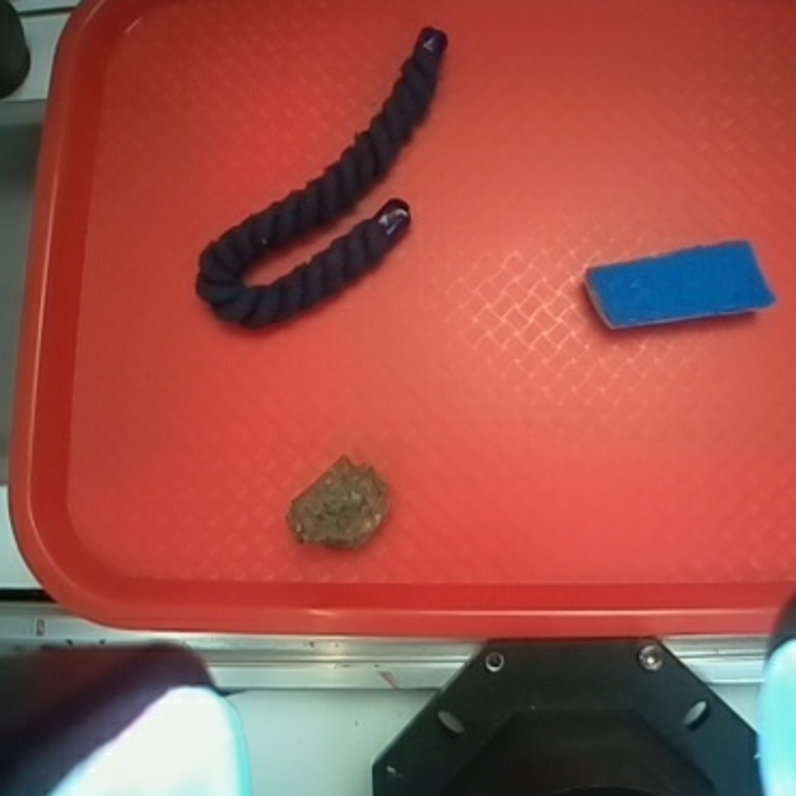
the brown rock depth (cm): 26.8
estimated depth of the blue sponge (cm): 28.8
grip width for the blue sponge (cm): 2.8
width (the brown rock) (cm): 3.7
length (the blue sponge) (cm): 7.2
